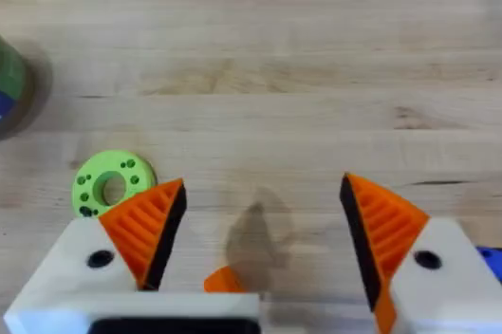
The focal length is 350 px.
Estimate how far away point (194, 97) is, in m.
0.411
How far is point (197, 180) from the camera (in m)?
0.388
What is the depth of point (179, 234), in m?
0.376
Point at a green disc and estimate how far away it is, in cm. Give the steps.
Pixel: (109, 164)
Opposite edges: (72, 198), (143, 160)
Span in the image = √((143 - 72)² + (198 - 160)²) = 81 px
Physical span ≈ 8.7 cm
Distance = focal length · physical span / span in the image = 350 · 8.7 / 81 = 37.6 cm
